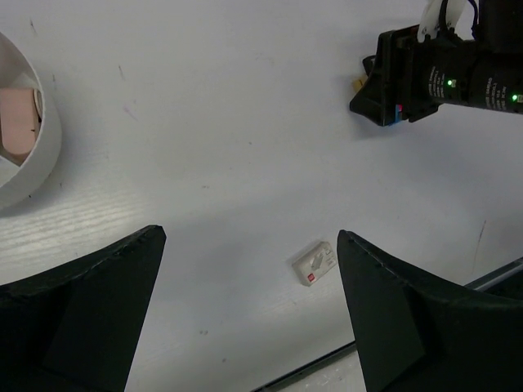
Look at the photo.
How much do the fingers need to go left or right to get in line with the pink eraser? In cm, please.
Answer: 18.4 centimetres to the left.
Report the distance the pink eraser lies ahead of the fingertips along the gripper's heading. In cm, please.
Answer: About 12.4 centimetres.
